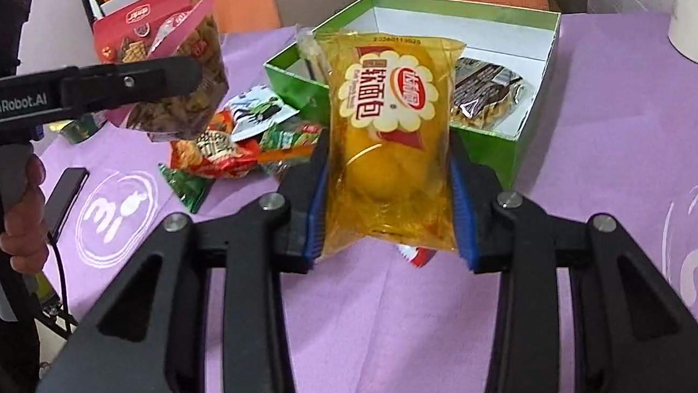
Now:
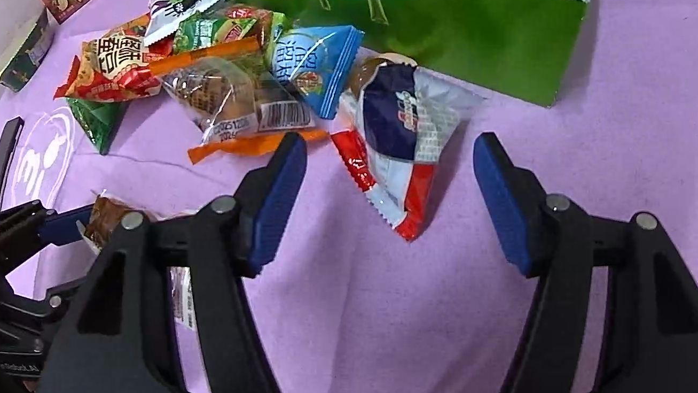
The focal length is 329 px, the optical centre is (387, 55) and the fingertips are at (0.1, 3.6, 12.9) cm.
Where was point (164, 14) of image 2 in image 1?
[248, 120]
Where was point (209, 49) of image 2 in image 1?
[290, 151]
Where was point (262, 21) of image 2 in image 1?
[324, 133]
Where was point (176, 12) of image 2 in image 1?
[257, 120]
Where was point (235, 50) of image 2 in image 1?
[310, 152]
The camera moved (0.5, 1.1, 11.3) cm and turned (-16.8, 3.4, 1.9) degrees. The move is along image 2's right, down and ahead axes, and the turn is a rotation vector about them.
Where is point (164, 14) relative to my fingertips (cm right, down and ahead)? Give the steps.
Match in image 1: (248, 120)
Lens distortion: too large to triangulate
Estimated depth: about 21.1 cm
Right of the camera: about -17.3 cm
Down from the camera: about -3.2 cm
Offset = (right, down, depth) - fingertips = (-17.3, -3.2, 21.1) - (0.1, 3.6, 12.9) = (-17.4, -6.8, 8.2) cm
Between the fingers? no
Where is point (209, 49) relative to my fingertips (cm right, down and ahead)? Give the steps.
Match in image 1: (290, 151)
Lens distortion: too large to triangulate
Estimated depth: about 16.0 cm
Right of the camera: about -9.7 cm
Down from the camera: about -0.3 cm
Offset = (right, down, depth) - fingertips = (-9.7, -0.3, 16.0) - (0.1, 3.6, 12.9) = (-9.8, -3.9, 3.1) cm
Between the fingers? no
